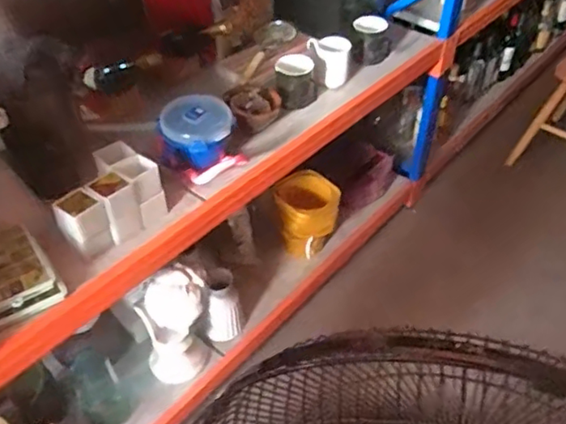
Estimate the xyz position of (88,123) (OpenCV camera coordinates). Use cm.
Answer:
(-39.8, -18.2, 121.5)

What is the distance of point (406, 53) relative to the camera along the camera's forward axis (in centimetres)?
154.2

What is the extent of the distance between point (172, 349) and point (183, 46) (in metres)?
0.700

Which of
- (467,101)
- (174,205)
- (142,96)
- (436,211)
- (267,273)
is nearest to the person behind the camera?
(174,205)

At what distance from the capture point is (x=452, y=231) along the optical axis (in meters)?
1.871

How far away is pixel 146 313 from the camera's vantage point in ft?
4.270

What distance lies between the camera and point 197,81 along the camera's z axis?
1350mm

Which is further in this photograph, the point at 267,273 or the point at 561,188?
the point at 561,188

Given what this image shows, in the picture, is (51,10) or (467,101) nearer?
(51,10)

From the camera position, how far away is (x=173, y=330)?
51.38 inches

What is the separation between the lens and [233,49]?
141.6 centimetres

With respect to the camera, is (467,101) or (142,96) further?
(467,101)

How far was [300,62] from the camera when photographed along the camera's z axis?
48.86 inches

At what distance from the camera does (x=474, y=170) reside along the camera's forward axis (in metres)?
2.093

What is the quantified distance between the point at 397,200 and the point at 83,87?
3.510ft

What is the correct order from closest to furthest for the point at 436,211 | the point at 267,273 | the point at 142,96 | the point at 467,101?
1. the point at 142,96
2. the point at 267,273
3. the point at 436,211
4. the point at 467,101

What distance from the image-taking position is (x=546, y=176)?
204.5 cm

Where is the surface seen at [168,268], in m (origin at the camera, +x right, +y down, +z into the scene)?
(-0.225, 0.110, 1.157)

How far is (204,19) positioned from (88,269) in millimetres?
637

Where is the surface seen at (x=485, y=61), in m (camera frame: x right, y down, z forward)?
(0.746, -0.557, 2.127)

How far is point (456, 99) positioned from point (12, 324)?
1.678 m

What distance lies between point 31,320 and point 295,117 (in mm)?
679

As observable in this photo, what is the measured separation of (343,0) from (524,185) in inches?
40.46
